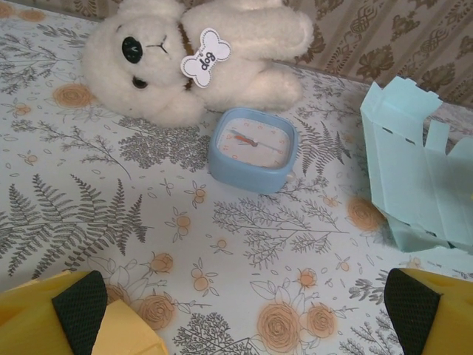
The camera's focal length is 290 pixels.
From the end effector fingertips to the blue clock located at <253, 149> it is 22.8 centimeters.
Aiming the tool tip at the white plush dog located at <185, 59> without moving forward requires 5.5 centimeters to the left and 5.4 centimeters up.
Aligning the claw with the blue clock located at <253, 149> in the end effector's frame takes 1.3 centimeters to the right and 3.7 centimeters down.
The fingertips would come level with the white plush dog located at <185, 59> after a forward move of 23.1 centimeters.
